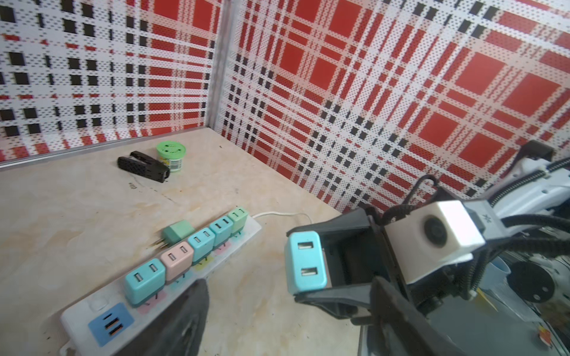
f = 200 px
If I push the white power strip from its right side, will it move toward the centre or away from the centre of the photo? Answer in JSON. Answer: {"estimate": "away from the centre"}
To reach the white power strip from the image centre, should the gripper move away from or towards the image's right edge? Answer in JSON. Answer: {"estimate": "away from"}
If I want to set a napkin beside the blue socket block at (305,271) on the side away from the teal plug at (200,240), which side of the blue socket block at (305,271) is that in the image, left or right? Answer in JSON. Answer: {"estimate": "right"}
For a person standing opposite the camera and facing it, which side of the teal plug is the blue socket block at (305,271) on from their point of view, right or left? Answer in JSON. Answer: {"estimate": "left"}
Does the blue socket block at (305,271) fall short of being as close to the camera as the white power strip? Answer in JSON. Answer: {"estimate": "no"}
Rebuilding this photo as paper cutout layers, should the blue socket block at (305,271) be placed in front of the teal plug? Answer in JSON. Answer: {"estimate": "yes"}
